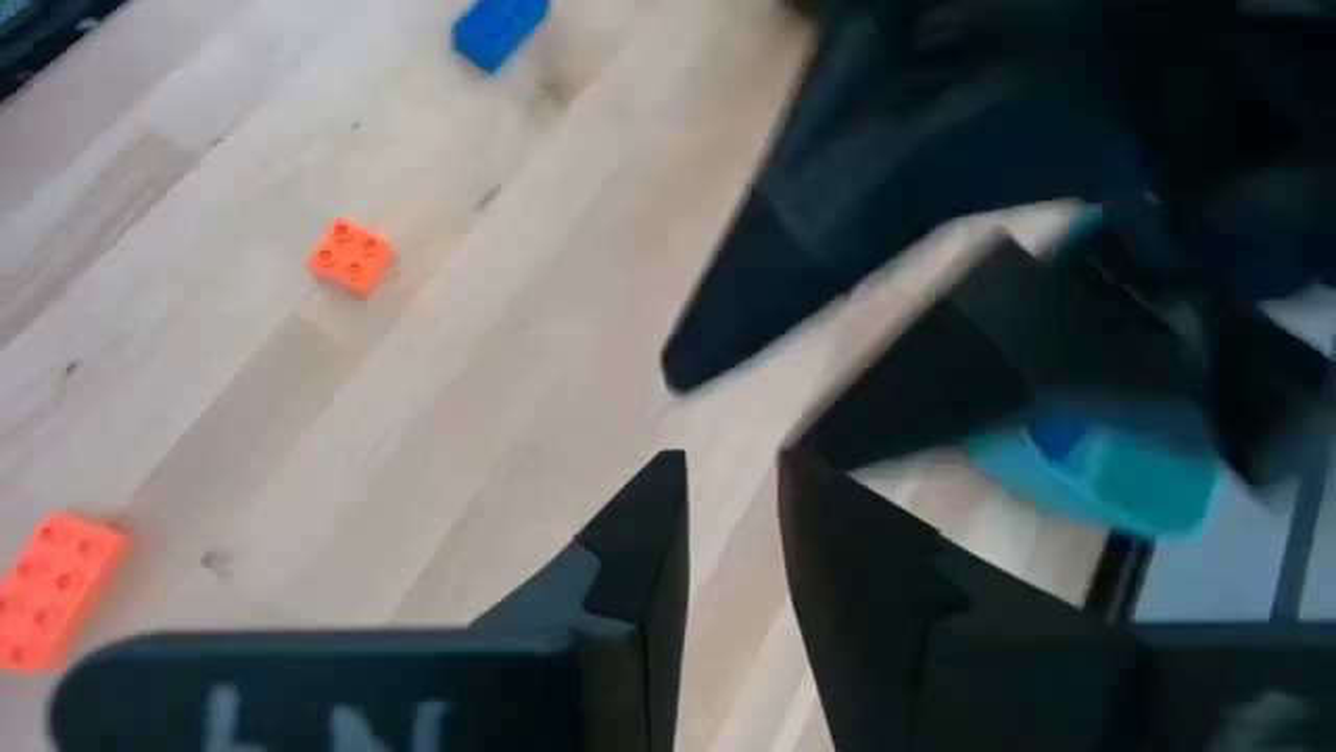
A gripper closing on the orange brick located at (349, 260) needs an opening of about 4 centimetres.
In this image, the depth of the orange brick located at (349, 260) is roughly 37 centimetres.
